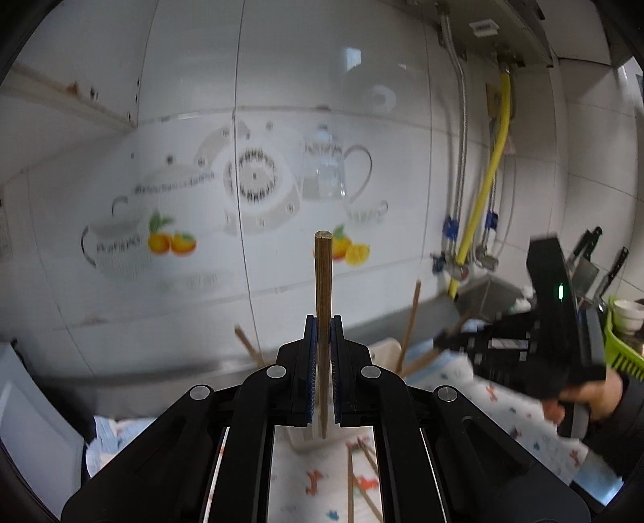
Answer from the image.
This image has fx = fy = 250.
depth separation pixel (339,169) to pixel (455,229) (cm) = 10.0
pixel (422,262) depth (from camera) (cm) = 47.8
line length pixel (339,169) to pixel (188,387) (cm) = 40.8
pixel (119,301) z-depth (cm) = 25.4
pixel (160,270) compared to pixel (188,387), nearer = pixel (160,270)
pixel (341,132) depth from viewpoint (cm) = 31.4
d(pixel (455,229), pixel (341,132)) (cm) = 28.5
